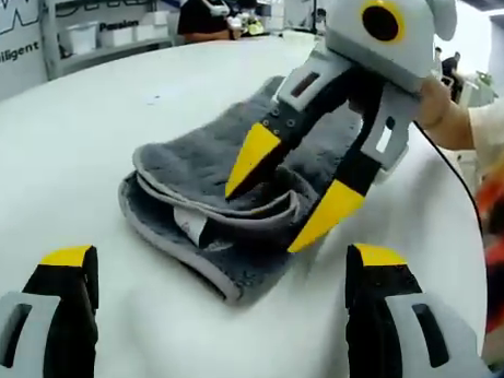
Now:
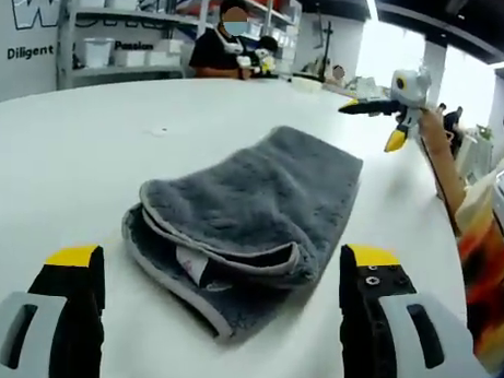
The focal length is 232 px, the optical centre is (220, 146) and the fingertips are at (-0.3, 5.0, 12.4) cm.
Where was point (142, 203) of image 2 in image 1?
[137, 170]
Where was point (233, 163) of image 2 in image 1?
[228, 118]
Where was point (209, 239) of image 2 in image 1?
[207, 197]
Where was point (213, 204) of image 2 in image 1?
[210, 161]
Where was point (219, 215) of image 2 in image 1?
[216, 171]
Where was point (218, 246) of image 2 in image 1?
[216, 204]
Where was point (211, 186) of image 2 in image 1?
[206, 143]
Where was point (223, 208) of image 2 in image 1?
[220, 163]
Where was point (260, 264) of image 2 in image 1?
[260, 217]
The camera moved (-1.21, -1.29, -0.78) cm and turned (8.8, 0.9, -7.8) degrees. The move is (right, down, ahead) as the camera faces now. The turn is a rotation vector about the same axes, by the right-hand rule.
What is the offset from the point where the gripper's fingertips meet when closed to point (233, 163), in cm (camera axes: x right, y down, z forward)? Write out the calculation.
Same point in image 1: (228, 118)
Lens distortion: small
Without the rotation = (228, 118) rotated by (-8.8, -0.9, 7.8) degrees = (226, 155)
Disparity in y = 155 - 163 = -8 px, too small to triangulate
Depth ~ 30.5 cm
Right of the camera = (x - centre x) * depth / focal length = (233 - 220) * 30.5 / 232 = 1.7 cm
Down from the camera = (y - centre y) * depth / focal length = (163 - 146) * 30.5 / 232 = 2.2 cm
From the fingertips = (right, down, depth) - fingertips = (1.7, 2.2, 30.5) - (-0.3, 5.0, 12.4) = (2.0, -2.8, 18.1) cm
Between the fingers? no
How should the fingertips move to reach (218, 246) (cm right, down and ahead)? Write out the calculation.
Same point in image 1: (216, 204)
Lens distortion: small
Without the rotation = (216, 204) rotated by (-8.8, -0.9, 7.8) degrees = (201, 242)
Disparity in x = 201 - 218 = -17 px
Pixels from centre = 201 - 220 = -19 px
Depth = (focal length * move right - pixels from centre * move ahead) / disparity = (232 * (-1.21) - (-19) * (-0.78)) / (-17) = (-280.72 - 14.82) / (-17) = -295.54 / (-17) = 17.4 cm
Right of the camera ~ -0.2 cm
Down from the camera ~ 8.0 cm
From the fingertips = (right, down, depth) - fingertips = (-0.2, 8.0, 17.4) - (-0.3, 5.0, 12.4) = (0.1, 3.0, 5.0) cm
Between the fingers? no
